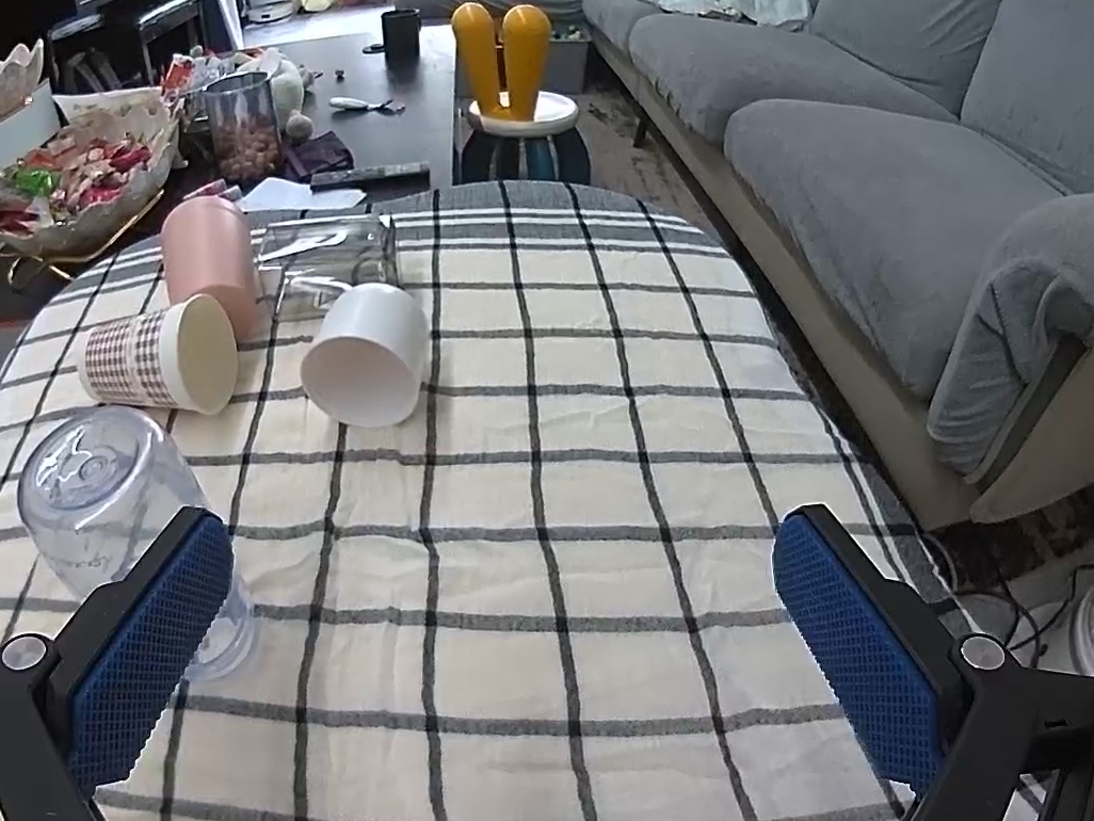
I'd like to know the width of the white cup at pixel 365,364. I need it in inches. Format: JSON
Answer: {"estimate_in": 2.4}
